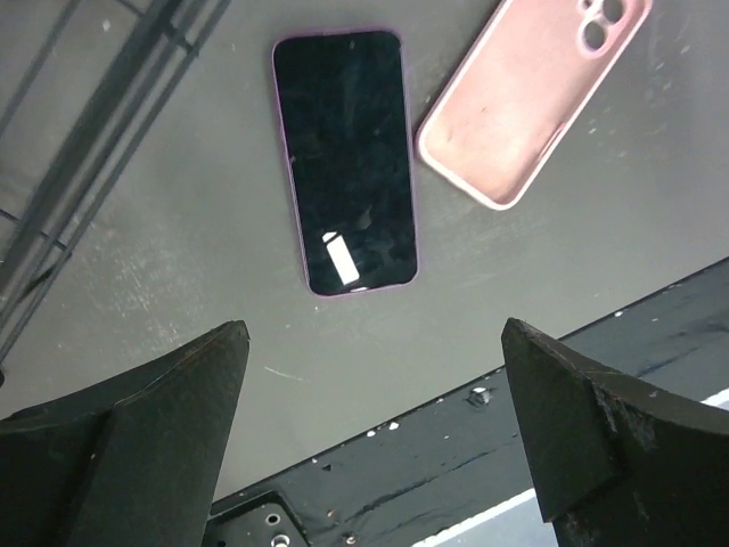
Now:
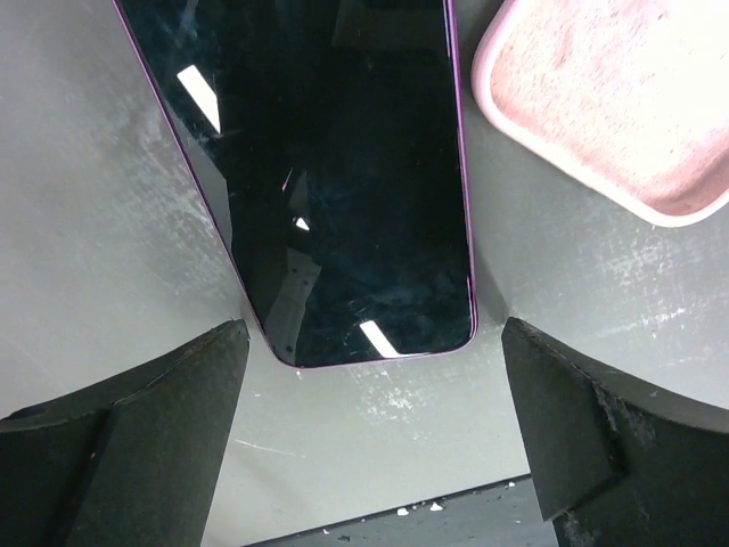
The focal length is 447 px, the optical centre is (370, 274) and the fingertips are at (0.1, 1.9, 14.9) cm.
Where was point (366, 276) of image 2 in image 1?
[366, 233]
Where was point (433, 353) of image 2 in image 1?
[394, 285]
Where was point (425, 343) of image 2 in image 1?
[392, 275]
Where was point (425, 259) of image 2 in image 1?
[395, 225]
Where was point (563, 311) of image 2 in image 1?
[461, 265]
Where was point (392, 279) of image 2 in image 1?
[378, 236]
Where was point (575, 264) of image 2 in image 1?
[463, 237]
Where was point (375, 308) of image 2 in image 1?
[368, 253]
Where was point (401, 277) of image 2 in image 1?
[382, 235]
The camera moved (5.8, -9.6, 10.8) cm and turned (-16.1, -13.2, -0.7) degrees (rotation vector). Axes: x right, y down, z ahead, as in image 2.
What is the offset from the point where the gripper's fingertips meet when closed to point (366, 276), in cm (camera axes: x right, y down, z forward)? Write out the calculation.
Match in image 1: (366, 233)
Lens distortion: small
Without the rotation = (366, 233) rotated by (16.1, 13.2, 0.7) degrees = (476, 96)
Parallax in y = 96 - 276 = -180 px
Pixels from centre = 96 - 274 = -178 px
Depth = (focal length * move down - pixels from centre * move ahead) / parallax = (447 * (-9.6) - (-178) * 10.8) / (-180) = (-4291.2 - (-1922.4)) / (-180) = -2368.8 / (-180) = 13.2 cm
Right of the camera = (x - centre x) * depth / focal length = (366 - 370) * 13.2 / 447 = -0.1 cm
Down from the camera = (y - centre y) * depth / focal length = (276 - 274) * 13.2 / 447 = 0.1 cm
Offset = (right, down, depth) - fingertips = (-0.1, 0.1, 13.2) - (0.1, 1.9, 14.9) = (-0.2, -1.8, -1.7) cm
Between the fingers? no
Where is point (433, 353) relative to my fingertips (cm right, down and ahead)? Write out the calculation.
Match in image 1: (394, 285)
Lens distortion: small
Without the rotation = (394, 285) rotated by (16.1, 13.2, 0.7) degrees = (505, 155)
Parallax in y = 155 - 353 = -198 px
Pixels from centre = 155 - 274 = -119 px
Depth = (focal length * move down - pixels from centre * move ahead) / parallax = (447 * (-9.6) - (-119) * 10.8) / (-198) = (-4291.2 - (-1285.2)) / (-198) = -3006 / (-198) = 15.2 cm
Right of the camera = (x - centre x) * depth / focal length = (433 - 370) * 15.2 / 447 = 2.1 cm
Down from the camera = (y - centre y) * depth / focal length = (353 - 274) * 15.2 / 447 = 2.7 cm
Offset = (right, down, depth) - fingertips = (2.1, 2.7, 15.2) - (0.1, 1.9, 14.9) = (2.0, 0.8, 0.3) cm
Between the fingers? maybe
